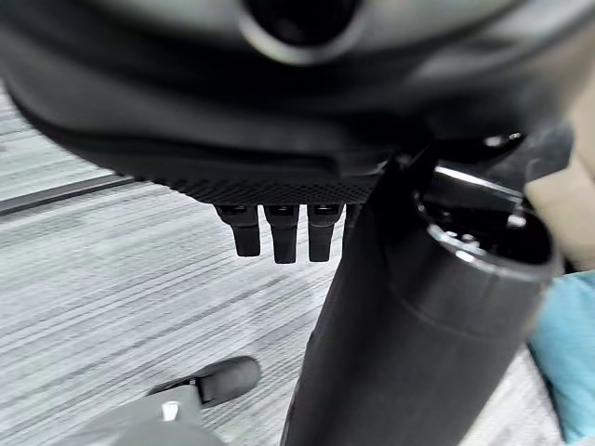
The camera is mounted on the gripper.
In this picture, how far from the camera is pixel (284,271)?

66.8 cm

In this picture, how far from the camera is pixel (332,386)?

7.6 cm

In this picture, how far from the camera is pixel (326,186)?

7.7 cm

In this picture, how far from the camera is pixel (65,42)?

4.2 cm

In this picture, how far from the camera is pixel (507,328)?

5.6 cm

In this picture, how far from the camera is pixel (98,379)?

50.6 cm

